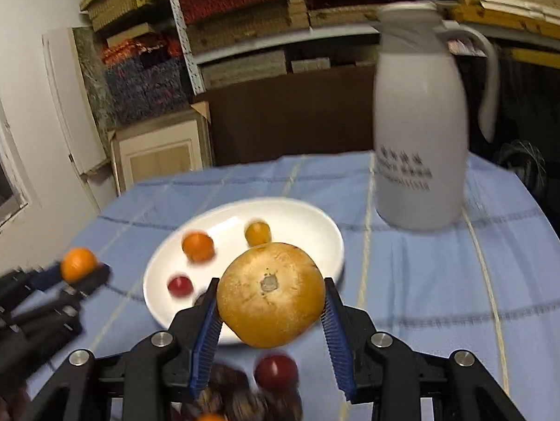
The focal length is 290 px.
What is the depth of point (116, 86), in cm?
134.6
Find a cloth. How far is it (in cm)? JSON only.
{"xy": [422, 287], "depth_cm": 28.5}
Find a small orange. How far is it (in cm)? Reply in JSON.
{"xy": [197, 245], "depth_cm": 37.6}
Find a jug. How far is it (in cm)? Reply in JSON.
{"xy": [419, 92], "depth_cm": 27.9}
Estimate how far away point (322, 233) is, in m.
0.370
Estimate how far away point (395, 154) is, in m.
0.333
